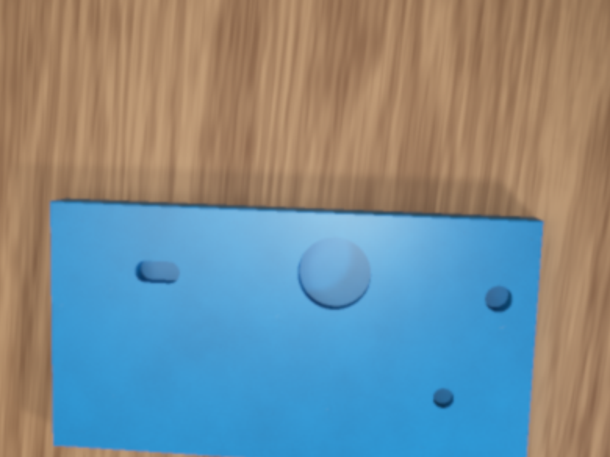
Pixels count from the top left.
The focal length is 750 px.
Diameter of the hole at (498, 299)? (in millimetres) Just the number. 10
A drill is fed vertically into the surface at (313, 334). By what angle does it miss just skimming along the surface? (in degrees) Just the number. 90
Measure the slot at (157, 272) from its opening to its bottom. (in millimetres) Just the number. 8
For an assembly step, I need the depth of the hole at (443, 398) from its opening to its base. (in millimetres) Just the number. 6
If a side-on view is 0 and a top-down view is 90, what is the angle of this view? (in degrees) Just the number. 82
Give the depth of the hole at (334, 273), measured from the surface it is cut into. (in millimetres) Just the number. 7
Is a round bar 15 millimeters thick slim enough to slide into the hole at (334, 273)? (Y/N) Y
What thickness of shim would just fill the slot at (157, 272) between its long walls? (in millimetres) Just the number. 8
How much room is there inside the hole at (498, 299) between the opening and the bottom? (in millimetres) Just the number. 9
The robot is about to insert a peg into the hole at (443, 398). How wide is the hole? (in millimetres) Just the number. 8
